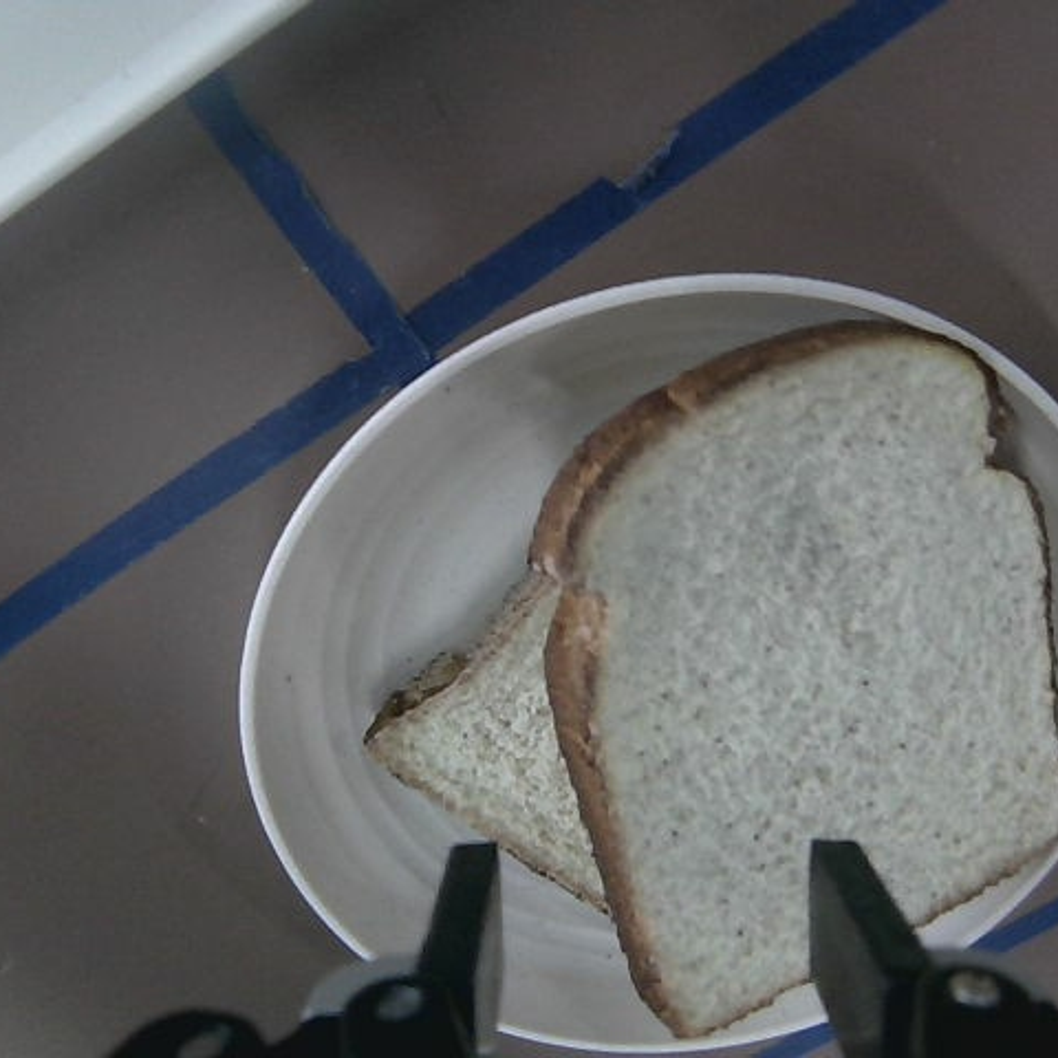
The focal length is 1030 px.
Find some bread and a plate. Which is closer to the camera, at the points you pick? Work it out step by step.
Bread: at (801, 649), depth ≈ 19.6 cm
Plate: at (400, 552), depth ≈ 22.2 cm
Compare the depths: 19.6 < 22.2
Closer to the camera: bread
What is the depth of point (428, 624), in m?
0.233
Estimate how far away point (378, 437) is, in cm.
19.1
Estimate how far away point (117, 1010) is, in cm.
28.1
